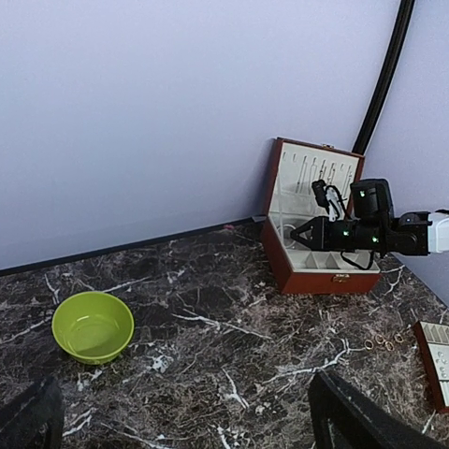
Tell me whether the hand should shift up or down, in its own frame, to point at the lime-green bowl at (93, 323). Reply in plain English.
In the gripper frame, pointing straight at the lime-green bowl at (93, 323) requires the gripper to move down.
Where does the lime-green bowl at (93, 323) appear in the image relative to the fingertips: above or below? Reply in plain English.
The lime-green bowl at (93, 323) appears above the fingertips in the image.
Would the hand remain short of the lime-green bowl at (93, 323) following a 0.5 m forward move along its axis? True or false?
false
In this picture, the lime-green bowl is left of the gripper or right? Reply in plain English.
To bring the tool in line with the lime-green bowl, nudge it left.
